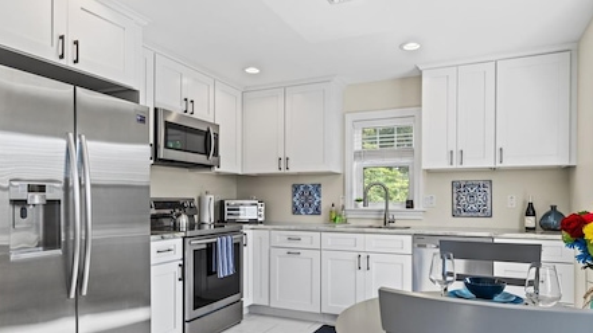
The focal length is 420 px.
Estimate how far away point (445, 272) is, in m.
1.461
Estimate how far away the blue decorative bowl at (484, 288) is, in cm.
134.0
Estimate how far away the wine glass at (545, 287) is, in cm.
125.8
